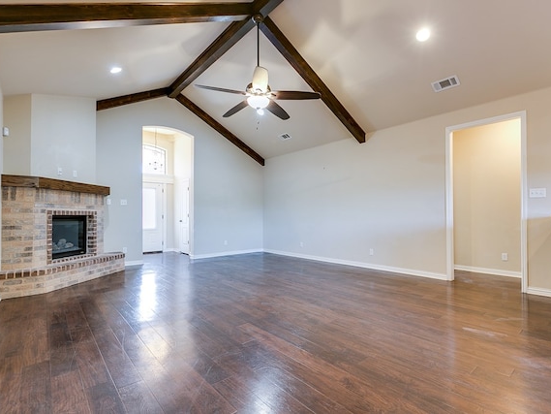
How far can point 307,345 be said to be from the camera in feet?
7.95

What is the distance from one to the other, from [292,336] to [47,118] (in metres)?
5.09

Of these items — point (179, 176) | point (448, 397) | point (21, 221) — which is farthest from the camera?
point (179, 176)

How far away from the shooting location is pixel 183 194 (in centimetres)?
858

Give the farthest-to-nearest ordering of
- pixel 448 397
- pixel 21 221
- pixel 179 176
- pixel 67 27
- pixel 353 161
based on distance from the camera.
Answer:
pixel 179 176 → pixel 353 161 → pixel 21 221 → pixel 67 27 → pixel 448 397

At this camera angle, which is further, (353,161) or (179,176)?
(179,176)

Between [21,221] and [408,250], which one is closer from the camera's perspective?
[21,221]

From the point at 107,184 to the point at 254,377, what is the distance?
5.38 meters

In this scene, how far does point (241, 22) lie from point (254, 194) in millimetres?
5001

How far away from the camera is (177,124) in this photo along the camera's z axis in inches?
273

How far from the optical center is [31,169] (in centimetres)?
449

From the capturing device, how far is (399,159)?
5.38m

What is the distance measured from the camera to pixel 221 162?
778 cm

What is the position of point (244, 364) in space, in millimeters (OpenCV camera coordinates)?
(-231, 1181, 2135)

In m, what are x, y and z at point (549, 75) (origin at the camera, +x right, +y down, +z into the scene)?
(3.57, -1.71, 3.58)

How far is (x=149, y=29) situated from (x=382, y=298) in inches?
184

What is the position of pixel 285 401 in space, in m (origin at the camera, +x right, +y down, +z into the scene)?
(0.06, 1.17, 1.69)

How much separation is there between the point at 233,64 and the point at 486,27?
150 inches

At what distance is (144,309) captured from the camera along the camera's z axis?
3.37 meters

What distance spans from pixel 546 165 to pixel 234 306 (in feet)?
15.1

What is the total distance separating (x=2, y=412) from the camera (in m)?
1.64

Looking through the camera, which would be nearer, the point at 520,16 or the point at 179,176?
the point at 520,16

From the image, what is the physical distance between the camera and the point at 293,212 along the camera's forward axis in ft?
25.1
